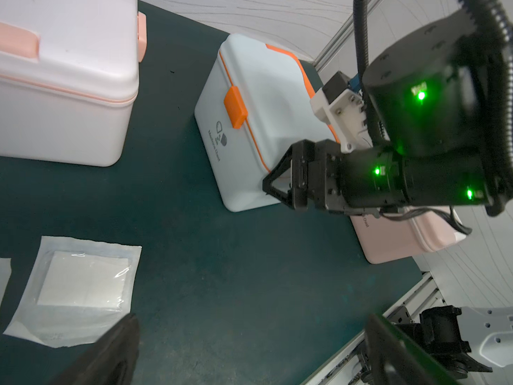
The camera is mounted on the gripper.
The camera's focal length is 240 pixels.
- I want to know the distance between the gripper fingertips and the lid at <59, 41>. Tell me briefly.
- roughly 237 millimetres
- How far apart are the jaw tips and the orange insert at <233, 101>? Tell me briefly.
- Looks like 275 millimetres.
